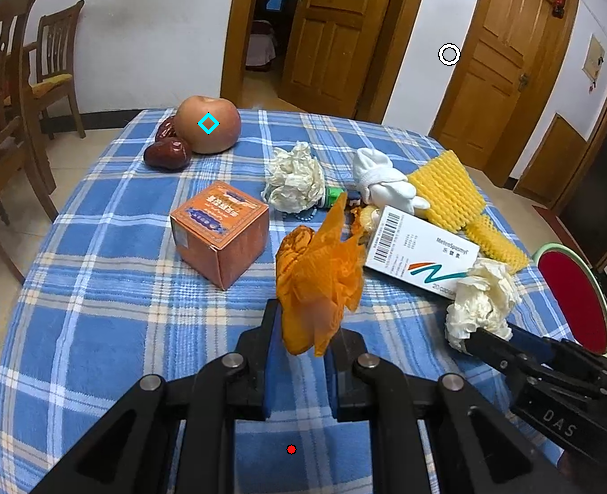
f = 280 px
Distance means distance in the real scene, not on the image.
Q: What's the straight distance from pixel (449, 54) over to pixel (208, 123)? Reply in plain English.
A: The distance is about 1.674 meters.
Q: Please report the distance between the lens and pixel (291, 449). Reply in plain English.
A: Close to 0.115 meters.
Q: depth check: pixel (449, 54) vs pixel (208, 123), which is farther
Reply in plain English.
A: It's pixel (449, 54).
